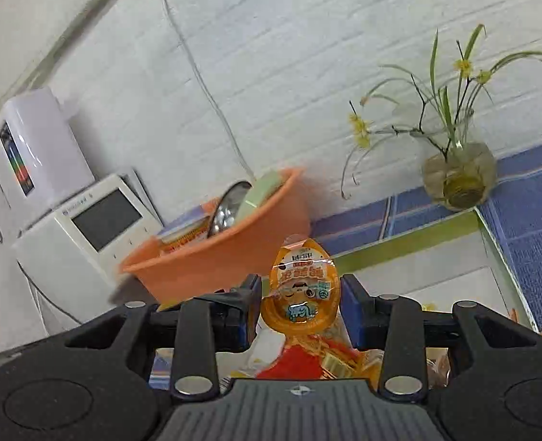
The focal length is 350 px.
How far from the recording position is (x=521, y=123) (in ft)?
1.539

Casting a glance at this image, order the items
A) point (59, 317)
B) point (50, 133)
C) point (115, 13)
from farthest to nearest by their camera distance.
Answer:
point (59, 317) → point (50, 133) → point (115, 13)

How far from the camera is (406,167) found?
0.589m

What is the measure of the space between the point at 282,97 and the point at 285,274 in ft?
1.771

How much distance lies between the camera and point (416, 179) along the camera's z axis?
23.25 inches

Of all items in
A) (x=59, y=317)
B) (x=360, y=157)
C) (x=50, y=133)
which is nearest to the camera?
(x=360, y=157)

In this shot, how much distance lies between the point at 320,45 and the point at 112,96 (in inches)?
20.54

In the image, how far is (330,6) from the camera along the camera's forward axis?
0.511 metres

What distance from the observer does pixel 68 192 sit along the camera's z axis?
2.424ft

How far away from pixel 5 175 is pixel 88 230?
1.098 feet

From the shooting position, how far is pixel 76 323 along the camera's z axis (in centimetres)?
85.5

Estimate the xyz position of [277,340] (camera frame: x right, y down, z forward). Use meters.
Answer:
(0.006, 0.139, 0.397)

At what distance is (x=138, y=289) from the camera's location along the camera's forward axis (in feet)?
2.575

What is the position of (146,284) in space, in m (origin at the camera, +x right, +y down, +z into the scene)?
(-0.216, 0.113, 0.589)

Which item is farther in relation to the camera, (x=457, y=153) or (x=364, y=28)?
(x=364, y=28)

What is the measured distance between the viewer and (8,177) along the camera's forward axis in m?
0.743

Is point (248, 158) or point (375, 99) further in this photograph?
point (248, 158)

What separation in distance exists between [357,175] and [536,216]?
1.138ft

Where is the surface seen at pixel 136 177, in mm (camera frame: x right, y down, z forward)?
(-336, -102, 847)

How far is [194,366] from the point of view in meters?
0.065

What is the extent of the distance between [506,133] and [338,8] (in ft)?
1.150

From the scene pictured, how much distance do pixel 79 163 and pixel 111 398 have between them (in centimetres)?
87.1

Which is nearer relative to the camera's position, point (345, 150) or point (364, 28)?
point (364, 28)
